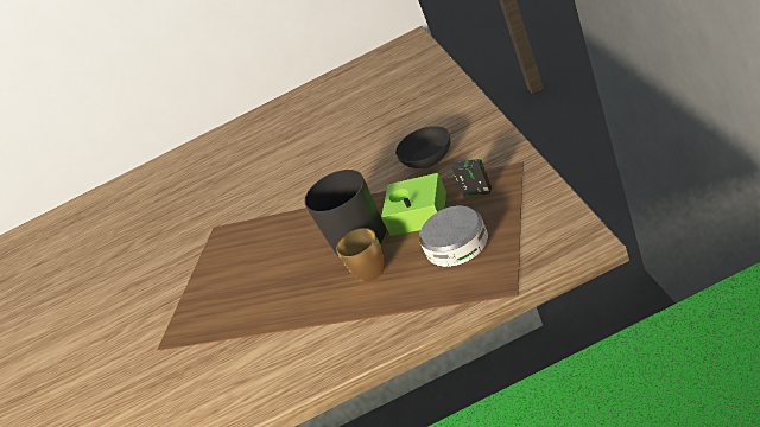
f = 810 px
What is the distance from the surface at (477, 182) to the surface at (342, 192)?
19.2 centimeters
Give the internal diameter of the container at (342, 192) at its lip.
8.4 centimeters
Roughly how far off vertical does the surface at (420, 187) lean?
90°
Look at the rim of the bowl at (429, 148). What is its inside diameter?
8.5 centimeters
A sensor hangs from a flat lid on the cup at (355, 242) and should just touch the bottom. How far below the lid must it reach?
4.9 centimeters
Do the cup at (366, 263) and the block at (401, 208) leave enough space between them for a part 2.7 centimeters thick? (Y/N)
Y
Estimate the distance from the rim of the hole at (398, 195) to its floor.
1.4 centimeters
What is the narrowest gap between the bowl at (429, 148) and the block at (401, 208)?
5.4 centimeters
